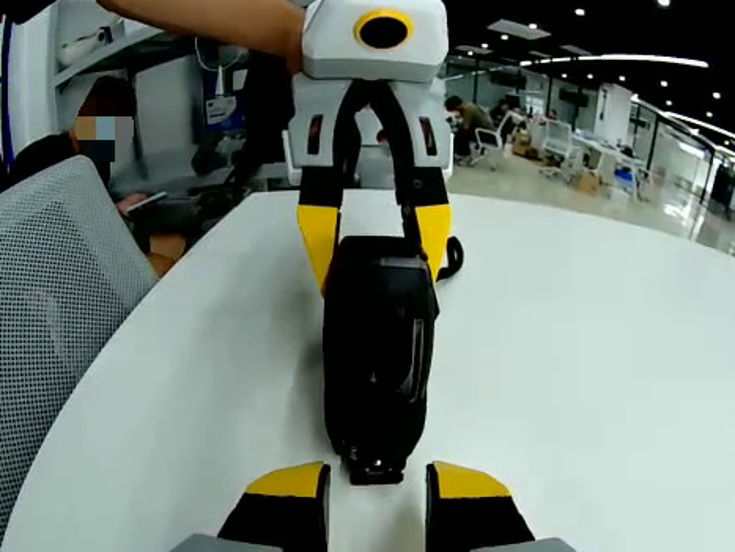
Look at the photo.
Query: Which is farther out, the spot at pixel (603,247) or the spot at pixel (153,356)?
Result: spot at pixel (603,247)
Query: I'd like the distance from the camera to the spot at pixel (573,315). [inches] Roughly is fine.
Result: 9
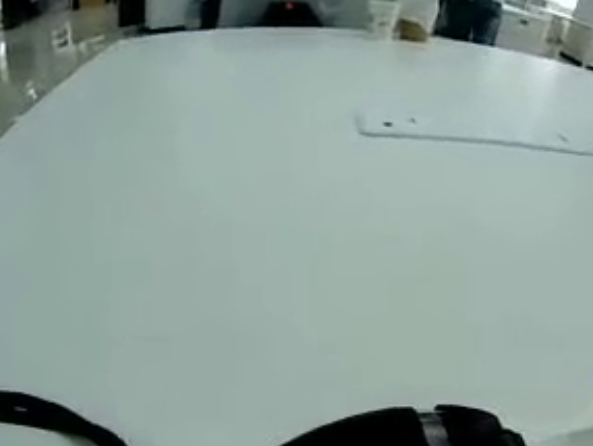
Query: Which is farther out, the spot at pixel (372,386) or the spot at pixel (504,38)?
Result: spot at pixel (504,38)
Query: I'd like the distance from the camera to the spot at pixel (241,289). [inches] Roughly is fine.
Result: 10
